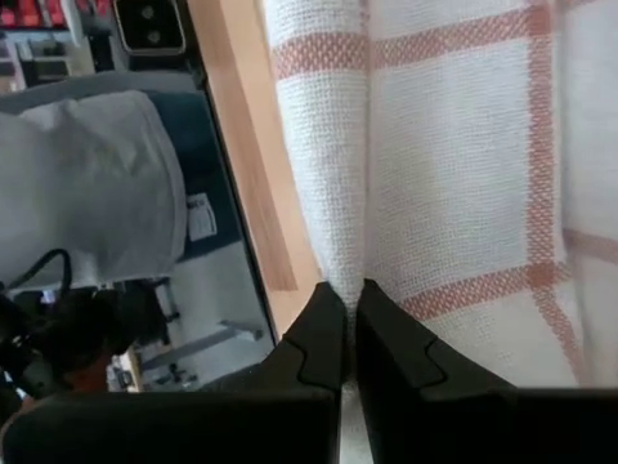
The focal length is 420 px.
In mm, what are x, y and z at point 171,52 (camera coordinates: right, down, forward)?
(-102, -134, 309)

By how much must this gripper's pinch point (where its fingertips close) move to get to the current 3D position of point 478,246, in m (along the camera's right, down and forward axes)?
(0.038, -0.015, 0.010)

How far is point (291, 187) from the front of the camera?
0.830 ft

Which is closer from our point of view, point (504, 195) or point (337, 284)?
point (337, 284)

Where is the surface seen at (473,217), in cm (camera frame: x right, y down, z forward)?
(4.7, -0.4, 11.9)

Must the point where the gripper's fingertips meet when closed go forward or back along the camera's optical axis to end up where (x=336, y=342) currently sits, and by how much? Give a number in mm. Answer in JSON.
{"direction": "back", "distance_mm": 37}

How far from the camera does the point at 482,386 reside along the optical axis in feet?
0.191

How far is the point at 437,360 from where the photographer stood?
6.6 centimetres

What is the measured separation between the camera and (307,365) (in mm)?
64

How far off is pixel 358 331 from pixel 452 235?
4.7 centimetres

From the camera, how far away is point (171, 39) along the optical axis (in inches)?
12.14

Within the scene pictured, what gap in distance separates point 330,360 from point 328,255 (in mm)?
34

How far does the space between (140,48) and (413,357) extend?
0.310 m

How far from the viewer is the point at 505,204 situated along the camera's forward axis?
4.73 inches

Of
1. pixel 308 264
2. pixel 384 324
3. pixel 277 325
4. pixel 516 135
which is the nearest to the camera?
pixel 384 324

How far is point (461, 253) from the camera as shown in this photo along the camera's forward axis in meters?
0.118

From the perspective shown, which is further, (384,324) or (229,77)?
(229,77)

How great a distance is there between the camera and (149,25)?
30.3 centimetres

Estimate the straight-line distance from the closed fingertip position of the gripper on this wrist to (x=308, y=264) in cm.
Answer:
14.9

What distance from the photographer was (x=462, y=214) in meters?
0.119

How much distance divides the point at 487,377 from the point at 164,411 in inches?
1.87

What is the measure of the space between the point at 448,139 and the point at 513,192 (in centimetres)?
2.4

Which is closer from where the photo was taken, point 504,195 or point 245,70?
point 504,195

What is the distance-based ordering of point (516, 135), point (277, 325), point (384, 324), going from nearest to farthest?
point (384, 324) < point (516, 135) < point (277, 325)

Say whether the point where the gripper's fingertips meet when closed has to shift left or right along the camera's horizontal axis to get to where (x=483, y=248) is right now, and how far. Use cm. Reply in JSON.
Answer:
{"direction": "right", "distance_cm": 3.9}

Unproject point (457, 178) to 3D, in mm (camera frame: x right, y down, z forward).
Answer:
(43, -15, 120)

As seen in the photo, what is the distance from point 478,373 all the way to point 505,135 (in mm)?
82
